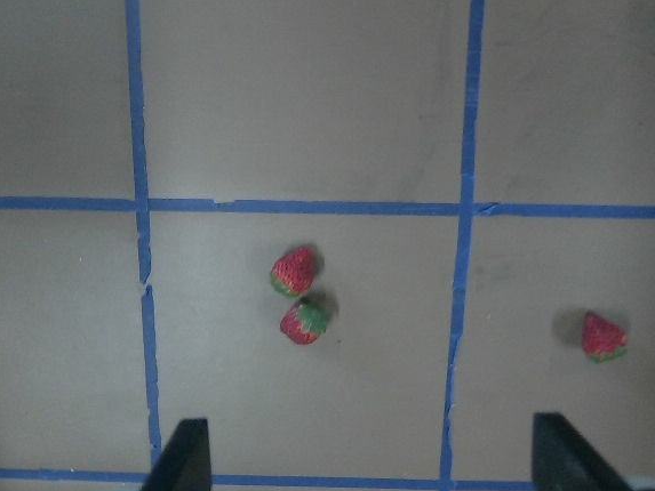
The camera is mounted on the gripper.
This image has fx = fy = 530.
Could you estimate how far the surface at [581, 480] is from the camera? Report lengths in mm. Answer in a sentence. In this image, the depth of the surface at [581, 480] is roughly 118 millimeters.
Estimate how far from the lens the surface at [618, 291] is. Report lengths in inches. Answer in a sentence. The distance between the lens and the surface at [618, 291] is 16.3 inches.
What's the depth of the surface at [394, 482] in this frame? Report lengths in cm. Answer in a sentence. The camera is separated from the surface at [394, 482] by 45.6 centimeters.
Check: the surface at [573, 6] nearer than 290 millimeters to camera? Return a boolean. false
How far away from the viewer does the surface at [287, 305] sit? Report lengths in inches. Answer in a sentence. Looking through the camera, the surface at [287, 305] is about 16.6 inches away.
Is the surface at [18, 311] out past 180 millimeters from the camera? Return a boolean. true
